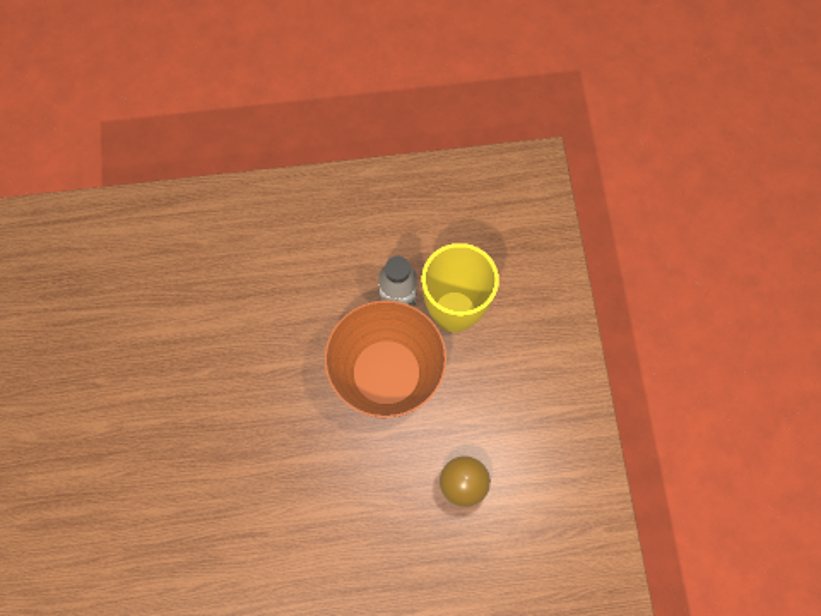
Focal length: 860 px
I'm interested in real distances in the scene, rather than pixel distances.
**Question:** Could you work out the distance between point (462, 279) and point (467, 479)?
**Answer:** 10.2 inches.

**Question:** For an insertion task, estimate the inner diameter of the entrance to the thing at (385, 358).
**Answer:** 5.6 inches.

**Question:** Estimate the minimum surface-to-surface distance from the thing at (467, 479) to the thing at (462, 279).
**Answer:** 6.2 inches.

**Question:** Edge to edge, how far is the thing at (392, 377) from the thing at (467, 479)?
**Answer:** 2.9 inches.

